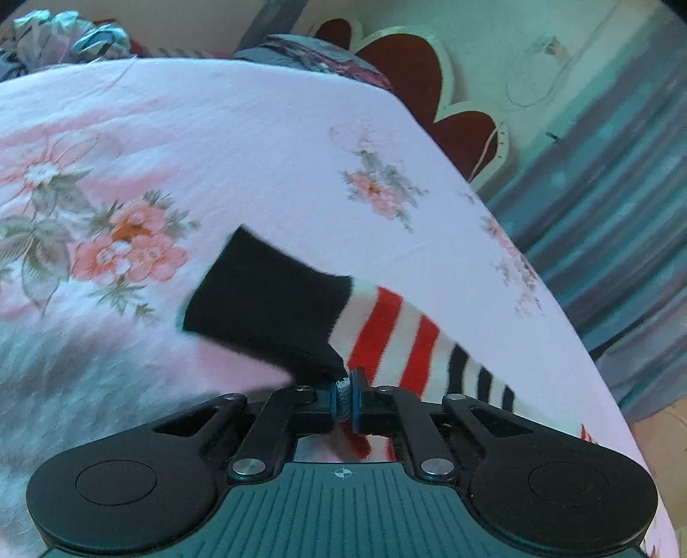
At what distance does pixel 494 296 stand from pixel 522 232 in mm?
1303

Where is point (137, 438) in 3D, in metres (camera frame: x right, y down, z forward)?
(-0.050, 0.035, 0.060)

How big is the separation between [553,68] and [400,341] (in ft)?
5.628

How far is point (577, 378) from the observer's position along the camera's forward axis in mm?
327

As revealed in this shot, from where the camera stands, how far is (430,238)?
0.875 ft

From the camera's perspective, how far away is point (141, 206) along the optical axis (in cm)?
11.9

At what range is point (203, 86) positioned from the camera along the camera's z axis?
189 mm

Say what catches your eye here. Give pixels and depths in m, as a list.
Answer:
- black cuff (266,296): 0.138 m
- pink floral bedsheet (215,142): 0.168 m

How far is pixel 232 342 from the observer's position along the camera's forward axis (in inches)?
4.62

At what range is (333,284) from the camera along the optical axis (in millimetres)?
161

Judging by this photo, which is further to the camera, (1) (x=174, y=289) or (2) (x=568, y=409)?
(2) (x=568, y=409)

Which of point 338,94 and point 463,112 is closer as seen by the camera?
point 338,94

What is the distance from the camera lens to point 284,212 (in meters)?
0.174

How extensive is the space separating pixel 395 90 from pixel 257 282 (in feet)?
5.607

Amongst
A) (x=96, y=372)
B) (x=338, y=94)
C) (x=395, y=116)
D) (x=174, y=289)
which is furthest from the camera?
(x=395, y=116)

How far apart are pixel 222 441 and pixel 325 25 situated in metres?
2.217

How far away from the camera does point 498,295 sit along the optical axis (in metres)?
0.296

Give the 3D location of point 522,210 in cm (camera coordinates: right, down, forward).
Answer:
(84.3, -40.0, 130.9)
